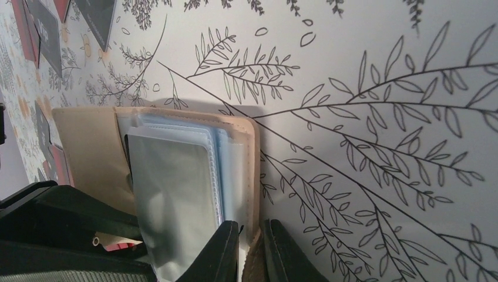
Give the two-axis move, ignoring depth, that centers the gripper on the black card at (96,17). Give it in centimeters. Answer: left 10.2 centimeters / up 7.5 centimeters
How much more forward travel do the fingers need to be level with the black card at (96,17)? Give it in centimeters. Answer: 10.1 centimeters
